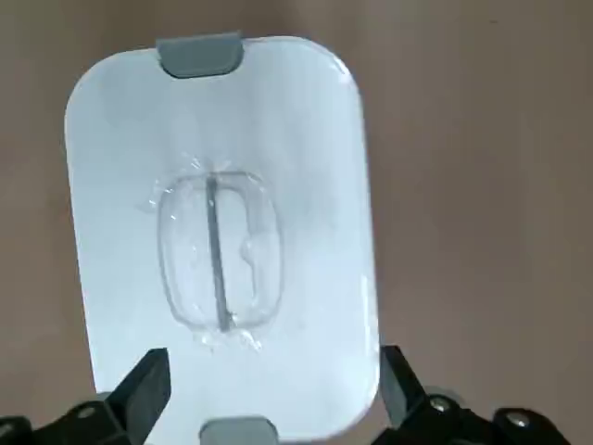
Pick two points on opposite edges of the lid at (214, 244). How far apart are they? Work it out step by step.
Actual size ~ 22.4 cm
Endpoints: (78, 256), (371, 232)
Size in pixels = sqrt((371 - 78)**2 + (256 - 232)**2) = 294 px
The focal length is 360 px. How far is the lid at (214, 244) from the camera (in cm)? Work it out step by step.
Depth = focal length * actual size / size in pixels = 360 * 22.4 / 294 = 27.4 cm
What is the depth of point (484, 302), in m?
0.277
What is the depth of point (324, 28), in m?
0.263
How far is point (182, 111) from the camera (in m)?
0.266
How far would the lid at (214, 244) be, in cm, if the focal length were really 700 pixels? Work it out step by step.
Depth = focal length * actual size / size in pixels = 700 * 22.4 / 294 = 53.3 cm
